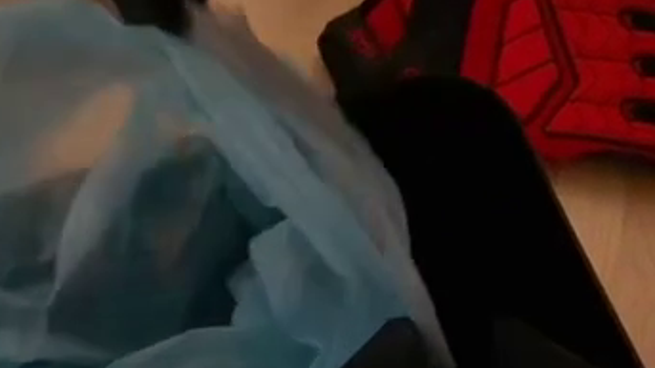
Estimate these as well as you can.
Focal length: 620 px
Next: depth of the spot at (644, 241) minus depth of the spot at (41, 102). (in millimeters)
218
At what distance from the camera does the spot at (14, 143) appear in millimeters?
156
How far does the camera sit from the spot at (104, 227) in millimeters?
147
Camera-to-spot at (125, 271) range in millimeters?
150
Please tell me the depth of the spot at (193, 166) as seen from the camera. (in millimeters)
141
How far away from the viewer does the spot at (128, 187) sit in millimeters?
145
